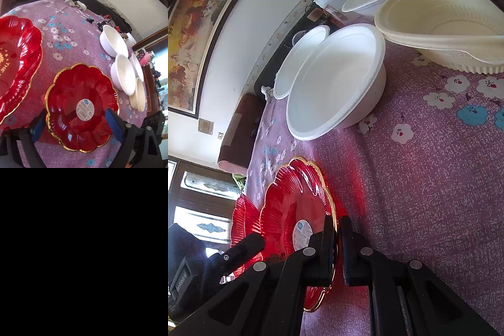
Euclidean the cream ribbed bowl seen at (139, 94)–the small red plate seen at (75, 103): 0.35 m.
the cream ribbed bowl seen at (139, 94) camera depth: 0.33 m.
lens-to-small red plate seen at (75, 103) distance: 0.13 m.
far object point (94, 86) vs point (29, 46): Point (94, 86).
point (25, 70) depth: 0.08 m.
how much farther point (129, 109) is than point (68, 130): 0.16 m.
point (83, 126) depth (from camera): 0.13 m.
